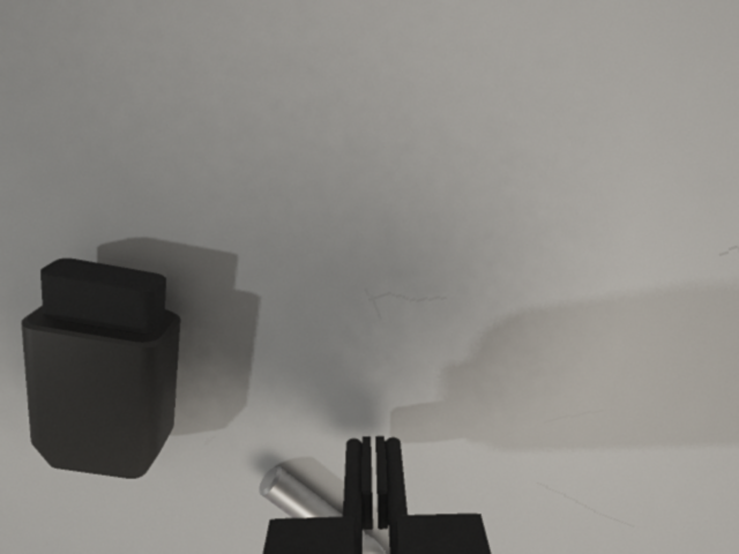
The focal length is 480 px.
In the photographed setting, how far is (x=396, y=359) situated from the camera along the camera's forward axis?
0.324 ft

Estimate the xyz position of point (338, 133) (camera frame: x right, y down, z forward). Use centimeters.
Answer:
(-0.5, -2.4, 8.2)

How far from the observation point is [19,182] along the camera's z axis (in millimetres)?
84

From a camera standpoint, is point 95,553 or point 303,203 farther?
point 95,553

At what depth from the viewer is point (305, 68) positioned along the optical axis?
0.078 m

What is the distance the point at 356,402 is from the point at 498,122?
0.204 ft

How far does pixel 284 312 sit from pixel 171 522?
0.211ft

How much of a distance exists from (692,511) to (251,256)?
0.120 meters

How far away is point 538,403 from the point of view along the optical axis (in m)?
0.104

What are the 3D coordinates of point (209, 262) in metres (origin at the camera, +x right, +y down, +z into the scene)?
(-0.030, -0.003, 0.090)

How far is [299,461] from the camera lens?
0.357ft

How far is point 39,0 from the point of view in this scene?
74mm

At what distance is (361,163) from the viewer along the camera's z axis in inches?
3.29

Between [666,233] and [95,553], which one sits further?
[95,553]

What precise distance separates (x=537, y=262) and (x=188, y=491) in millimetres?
93

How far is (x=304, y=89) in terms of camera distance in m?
0.079
